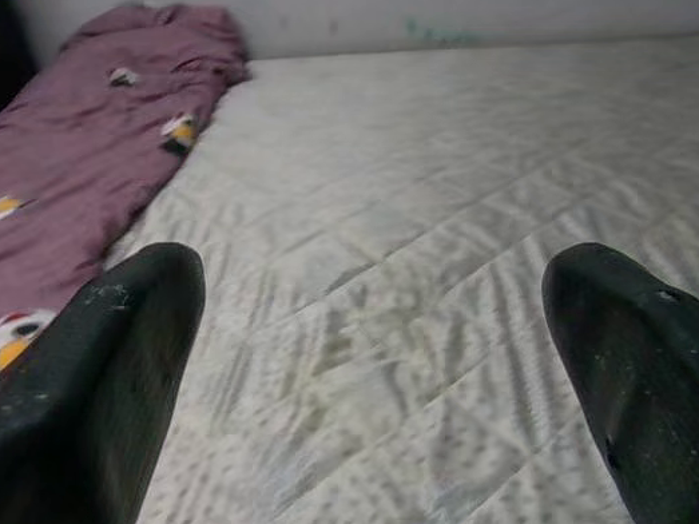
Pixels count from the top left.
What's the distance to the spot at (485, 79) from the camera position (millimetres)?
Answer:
Looks like 1062 mm.
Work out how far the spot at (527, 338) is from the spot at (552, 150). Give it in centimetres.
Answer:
Around 40.2 cm, point to point.
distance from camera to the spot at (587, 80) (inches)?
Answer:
The depth is 40.3 in.
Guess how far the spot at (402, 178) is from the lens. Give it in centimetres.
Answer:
It's roughly 79.9 cm from the lens.
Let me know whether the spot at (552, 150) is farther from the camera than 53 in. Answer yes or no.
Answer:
No
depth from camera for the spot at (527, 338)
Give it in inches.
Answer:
Its depth is about 21.5 in.
